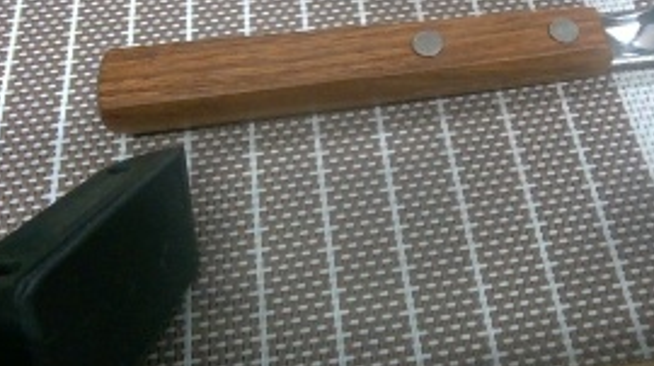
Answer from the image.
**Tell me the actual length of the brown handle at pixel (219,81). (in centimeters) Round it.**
10 cm.

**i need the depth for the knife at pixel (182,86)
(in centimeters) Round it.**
10 cm.

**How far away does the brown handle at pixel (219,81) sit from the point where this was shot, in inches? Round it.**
4 in.

